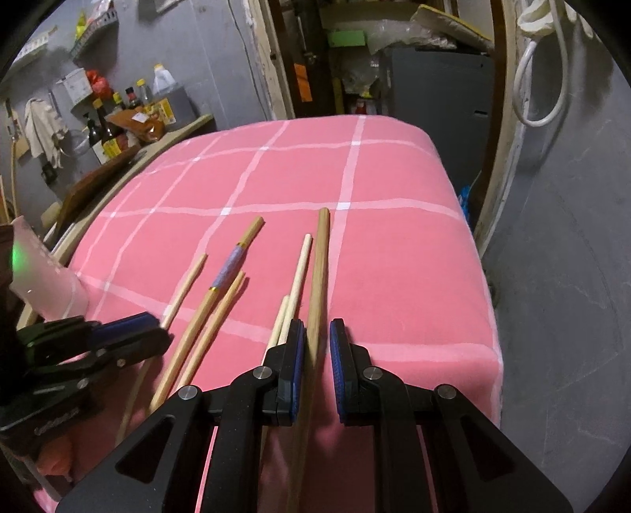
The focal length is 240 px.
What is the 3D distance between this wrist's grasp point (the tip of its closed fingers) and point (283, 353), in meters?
0.038

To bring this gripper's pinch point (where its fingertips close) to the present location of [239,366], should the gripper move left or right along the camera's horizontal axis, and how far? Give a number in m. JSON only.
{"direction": "left", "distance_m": 0.041}

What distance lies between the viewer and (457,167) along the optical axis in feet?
3.058

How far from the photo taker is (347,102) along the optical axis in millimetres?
1469

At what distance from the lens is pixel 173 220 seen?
21.5 cm

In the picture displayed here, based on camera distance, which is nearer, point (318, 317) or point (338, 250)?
point (318, 317)

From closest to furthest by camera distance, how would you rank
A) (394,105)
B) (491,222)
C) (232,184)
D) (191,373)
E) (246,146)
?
(191,373) → (232,184) → (246,146) → (491,222) → (394,105)

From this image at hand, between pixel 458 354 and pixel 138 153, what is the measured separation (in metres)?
0.767

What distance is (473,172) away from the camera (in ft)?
3.015

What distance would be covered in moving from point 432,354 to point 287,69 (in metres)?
0.802

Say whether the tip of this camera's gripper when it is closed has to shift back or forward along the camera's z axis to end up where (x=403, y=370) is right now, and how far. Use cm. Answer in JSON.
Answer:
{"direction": "back", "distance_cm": 2.6}

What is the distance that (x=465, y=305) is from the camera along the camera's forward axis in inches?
4.60

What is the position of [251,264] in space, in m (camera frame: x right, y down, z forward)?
(-0.042, 0.001, 0.163)

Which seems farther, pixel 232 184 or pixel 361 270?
pixel 232 184

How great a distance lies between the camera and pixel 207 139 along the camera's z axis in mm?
343

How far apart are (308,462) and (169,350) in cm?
10.8

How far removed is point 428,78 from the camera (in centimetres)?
66.8

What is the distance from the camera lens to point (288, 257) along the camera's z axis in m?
0.160

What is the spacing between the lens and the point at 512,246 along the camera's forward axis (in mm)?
681

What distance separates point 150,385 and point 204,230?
0.443 ft

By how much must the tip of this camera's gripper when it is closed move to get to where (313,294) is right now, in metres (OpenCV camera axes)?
(-0.001, -0.019, 0.006)

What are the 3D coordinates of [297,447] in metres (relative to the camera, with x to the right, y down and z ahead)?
(-0.007, 0.084, 0.087)

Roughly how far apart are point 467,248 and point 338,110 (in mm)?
1607

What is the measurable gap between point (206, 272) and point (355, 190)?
131mm

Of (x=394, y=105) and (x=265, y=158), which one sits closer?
(x=265, y=158)

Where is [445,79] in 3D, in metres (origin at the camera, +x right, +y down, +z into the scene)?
(0.531, -0.735, 0.649)

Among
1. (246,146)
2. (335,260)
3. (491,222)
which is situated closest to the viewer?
(335,260)
